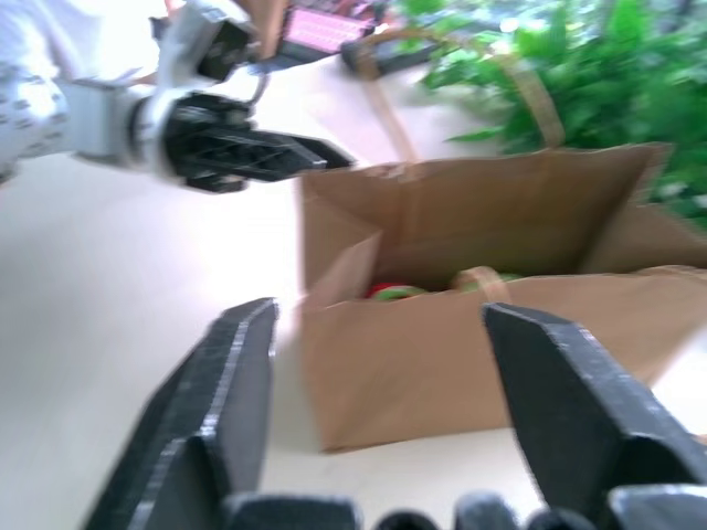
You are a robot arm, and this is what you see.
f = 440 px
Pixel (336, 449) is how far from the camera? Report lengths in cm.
25.6 cm
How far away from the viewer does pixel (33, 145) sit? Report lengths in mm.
267 mm
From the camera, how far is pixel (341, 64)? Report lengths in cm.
73.9 cm
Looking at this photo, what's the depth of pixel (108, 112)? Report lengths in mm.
276 mm
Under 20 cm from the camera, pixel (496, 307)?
Yes
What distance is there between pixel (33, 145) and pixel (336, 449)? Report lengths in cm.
26.3 cm
